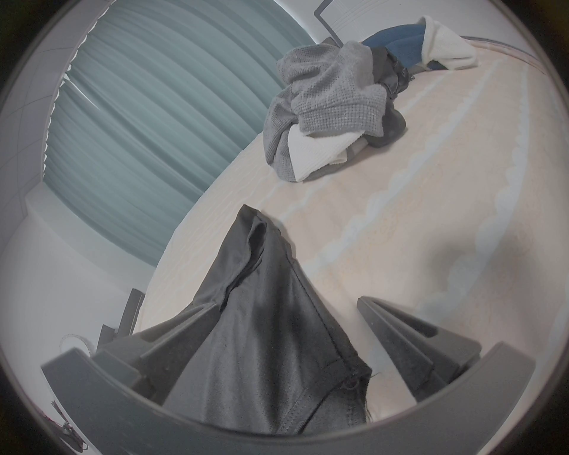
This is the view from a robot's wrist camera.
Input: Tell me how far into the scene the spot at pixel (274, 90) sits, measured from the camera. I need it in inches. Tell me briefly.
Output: The spot at pixel (274, 90) sits 38.6 in from the camera.
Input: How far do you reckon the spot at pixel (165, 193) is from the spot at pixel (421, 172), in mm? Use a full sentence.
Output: The 3D distance between the spot at pixel (165, 193) and the spot at pixel (421, 172) comes to 1853 mm.
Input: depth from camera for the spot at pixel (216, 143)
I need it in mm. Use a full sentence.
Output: In this image, the depth of the spot at pixel (216, 143) is roughly 1173 mm.
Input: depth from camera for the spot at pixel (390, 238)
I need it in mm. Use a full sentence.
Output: The range from the camera to the spot at pixel (390, 238) is 87 mm.
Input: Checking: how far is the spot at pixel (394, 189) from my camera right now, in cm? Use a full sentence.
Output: The z-distance from the camera to the spot at pixel (394, 189) is 10.1 cm.
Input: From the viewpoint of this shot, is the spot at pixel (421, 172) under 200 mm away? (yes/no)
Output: yes
